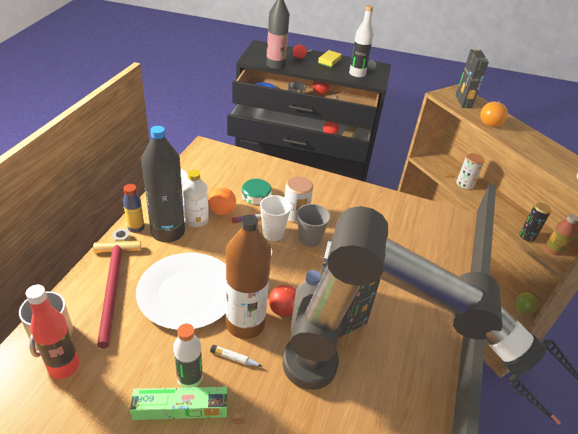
How do the surface at (562,281) and the box at (178,403) compare, which is closer to the camera?

the box at (178,403)

the cup at (274,222) vs the surface at (334,322), which is further away

the cup at (274,222)

From where this photo was taken, how far away is the bottle at (51,335)? A rough figure will do.

0.92m

delta depth the surface at (201,203) vs the surface at (286,432)? A rough figure will do.

0.35m

Which sits further from the lens, the surface at (381,299) or the surface at (177,371)?

the surface at (381,299)

Tell me how far into the scene the surface at (297,306) sits, measured from the camera. A rough figure will do.

1.06m

